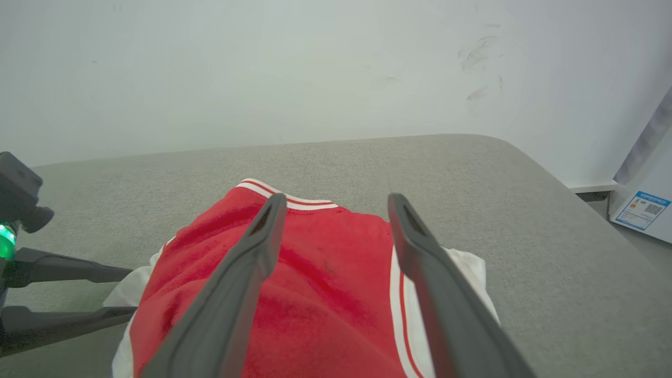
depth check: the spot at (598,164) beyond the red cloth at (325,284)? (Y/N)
Y

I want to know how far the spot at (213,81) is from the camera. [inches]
22.5 in

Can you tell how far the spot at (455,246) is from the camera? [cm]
26.6 cm

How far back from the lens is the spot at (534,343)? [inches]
7.6 in

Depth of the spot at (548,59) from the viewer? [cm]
55.5 cm

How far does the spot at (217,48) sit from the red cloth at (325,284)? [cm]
55.0 cm

